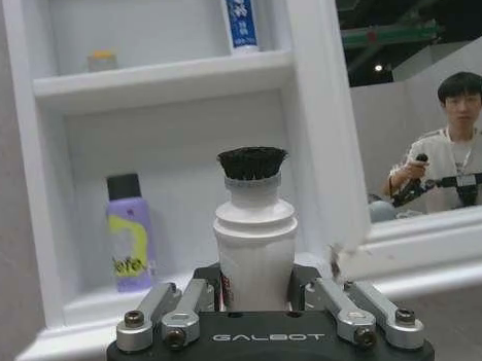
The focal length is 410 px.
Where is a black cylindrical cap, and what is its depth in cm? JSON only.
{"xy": [122, 185], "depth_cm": 41.4}
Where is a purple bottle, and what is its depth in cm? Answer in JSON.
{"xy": [128, 216], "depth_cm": 40.8}
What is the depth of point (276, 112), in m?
0.49
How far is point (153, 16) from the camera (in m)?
0.49
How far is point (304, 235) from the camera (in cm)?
47.3
